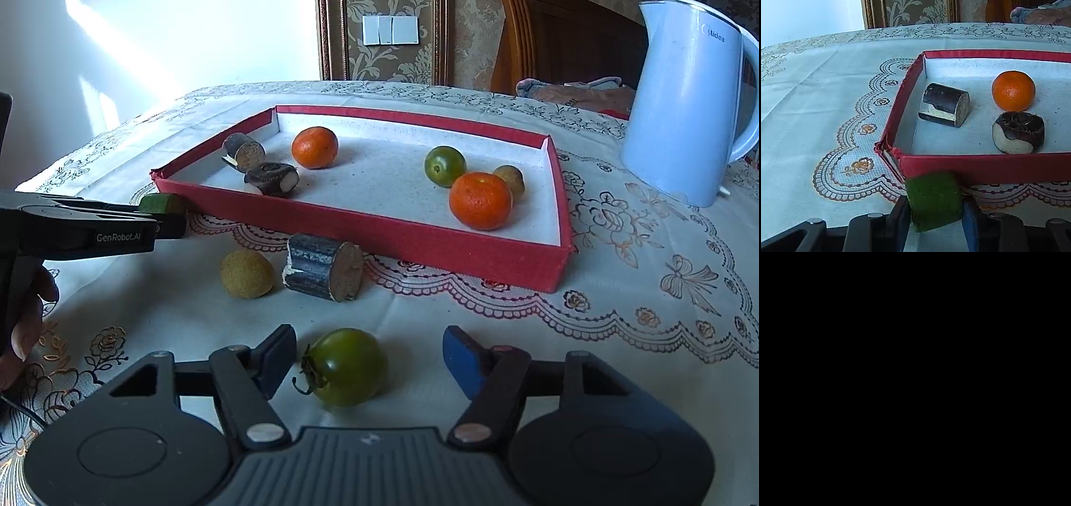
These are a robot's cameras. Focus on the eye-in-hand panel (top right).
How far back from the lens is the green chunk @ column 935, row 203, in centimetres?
13.8 centimetres
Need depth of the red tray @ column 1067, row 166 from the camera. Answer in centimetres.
16.1 centimetres
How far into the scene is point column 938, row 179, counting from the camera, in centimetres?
15.3 centimetres
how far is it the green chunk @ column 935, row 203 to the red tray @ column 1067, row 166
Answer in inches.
3.7 inches
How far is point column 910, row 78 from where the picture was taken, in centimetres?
27.3 centimetres
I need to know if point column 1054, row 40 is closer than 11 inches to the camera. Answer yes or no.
no
